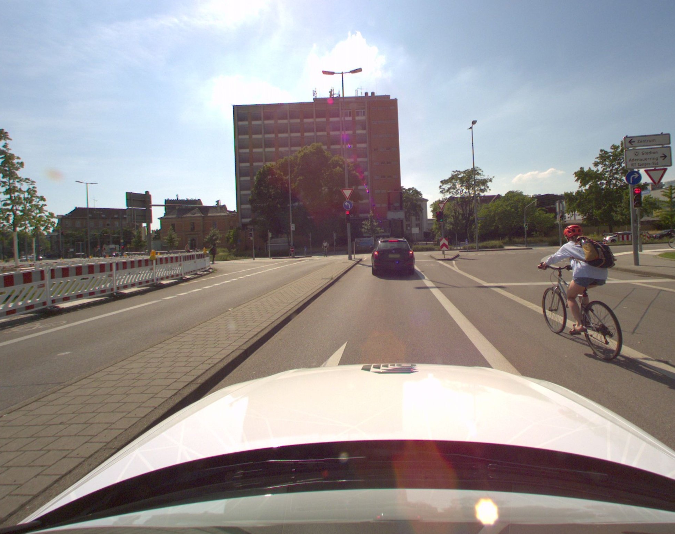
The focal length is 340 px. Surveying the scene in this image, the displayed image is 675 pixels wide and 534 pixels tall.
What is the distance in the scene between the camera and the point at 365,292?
911cm

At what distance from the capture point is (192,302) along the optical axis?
9418mm

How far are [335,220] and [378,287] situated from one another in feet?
169

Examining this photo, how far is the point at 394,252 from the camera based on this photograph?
12.7m

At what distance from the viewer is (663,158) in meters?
11.2

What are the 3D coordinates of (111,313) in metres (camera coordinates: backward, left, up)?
(-8.80, 5.18, -1.02)

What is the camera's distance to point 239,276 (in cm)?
1648

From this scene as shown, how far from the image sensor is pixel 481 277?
452 inches

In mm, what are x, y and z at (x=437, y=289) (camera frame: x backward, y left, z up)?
(-9346, -2893, -627)

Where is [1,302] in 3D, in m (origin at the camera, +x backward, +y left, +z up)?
(-12.71, 10.73, -1.05)

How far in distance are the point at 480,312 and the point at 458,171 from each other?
241 ft

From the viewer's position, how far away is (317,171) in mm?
59530

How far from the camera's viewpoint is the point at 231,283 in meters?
13.6

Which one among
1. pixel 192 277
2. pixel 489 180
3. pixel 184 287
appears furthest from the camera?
pixel 489 180

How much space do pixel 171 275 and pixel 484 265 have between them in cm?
1406

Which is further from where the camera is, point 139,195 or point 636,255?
point 139,195

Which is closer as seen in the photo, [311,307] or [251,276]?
[311,307]

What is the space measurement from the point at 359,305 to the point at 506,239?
170ft

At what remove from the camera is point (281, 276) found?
1447 cm

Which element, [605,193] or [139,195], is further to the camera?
[605,193]

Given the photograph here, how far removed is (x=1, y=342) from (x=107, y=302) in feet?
13.7

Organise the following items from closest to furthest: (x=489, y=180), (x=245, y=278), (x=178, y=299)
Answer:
1. (x=178, y=299)
2. (x=245, y=278)
3. (x=489, y=180)

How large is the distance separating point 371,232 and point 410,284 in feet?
127
